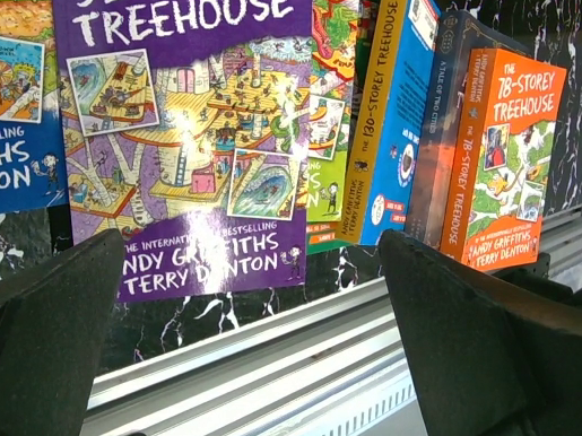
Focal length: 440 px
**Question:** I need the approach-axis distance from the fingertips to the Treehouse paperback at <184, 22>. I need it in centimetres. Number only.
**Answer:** 12.3

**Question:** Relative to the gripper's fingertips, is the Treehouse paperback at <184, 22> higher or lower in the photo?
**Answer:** higher

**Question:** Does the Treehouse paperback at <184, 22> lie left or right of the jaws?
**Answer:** left

